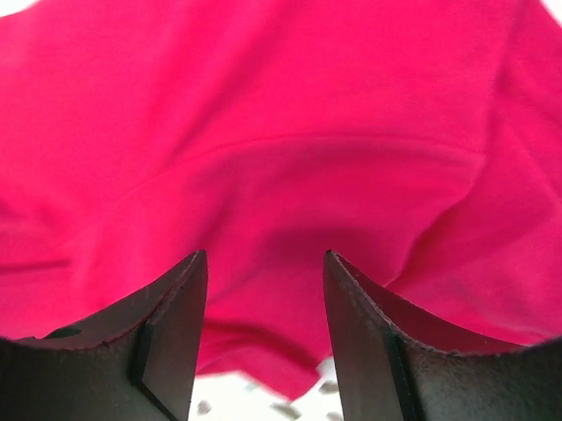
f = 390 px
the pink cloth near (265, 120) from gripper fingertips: 6.6 centimeters
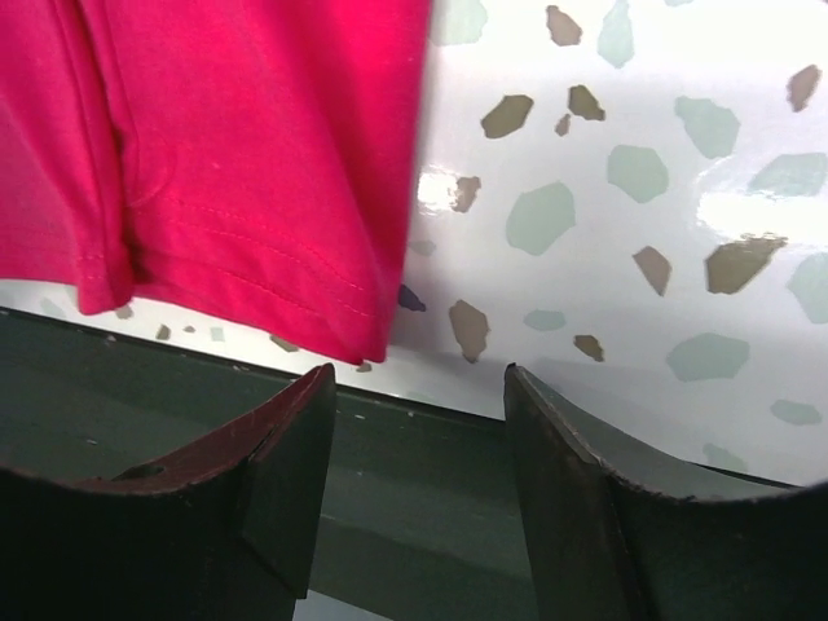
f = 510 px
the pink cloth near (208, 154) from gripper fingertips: 9.5 centimeters
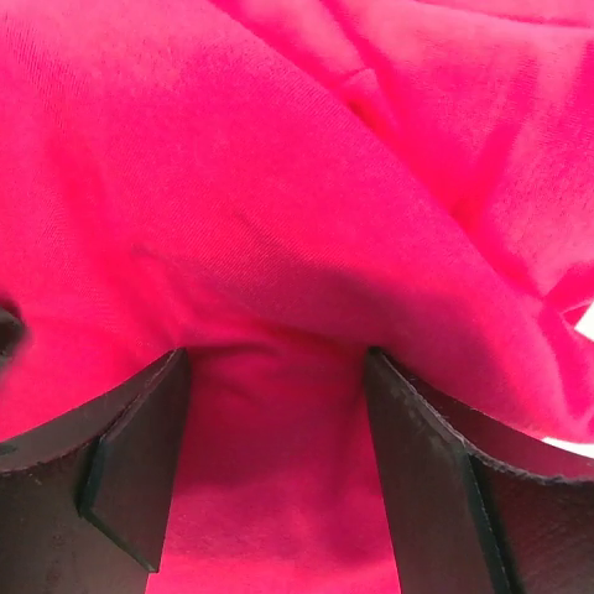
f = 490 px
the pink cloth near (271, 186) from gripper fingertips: 5.8 centimeters
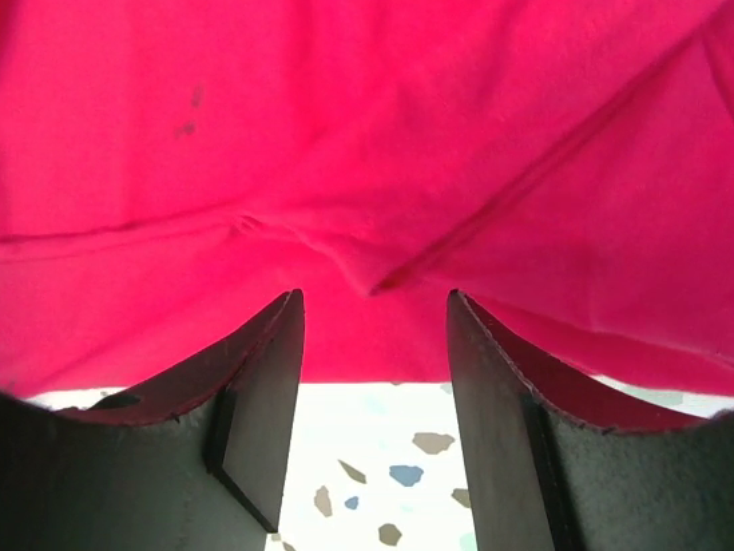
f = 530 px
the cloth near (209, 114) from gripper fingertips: 14.0 centimeters
